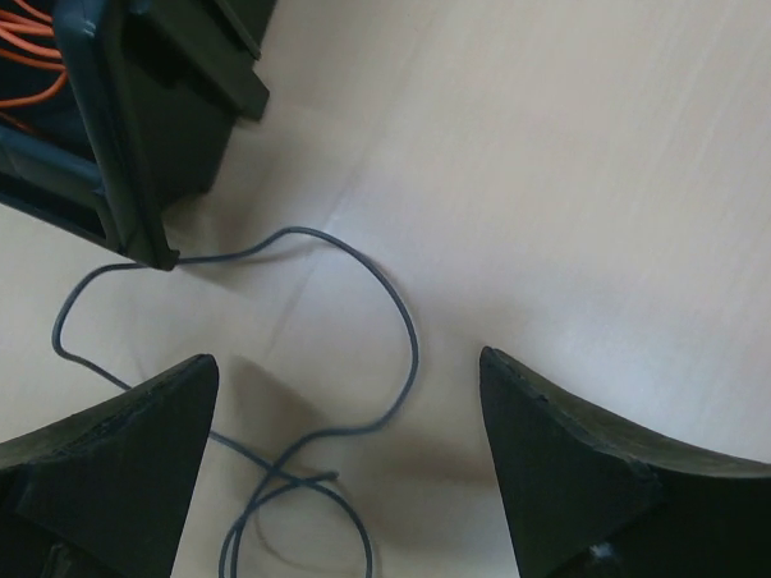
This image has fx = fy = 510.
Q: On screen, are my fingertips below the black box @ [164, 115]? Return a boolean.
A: true
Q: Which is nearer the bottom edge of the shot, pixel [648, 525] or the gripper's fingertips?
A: pixel [648, 525]
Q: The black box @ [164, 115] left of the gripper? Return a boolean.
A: true
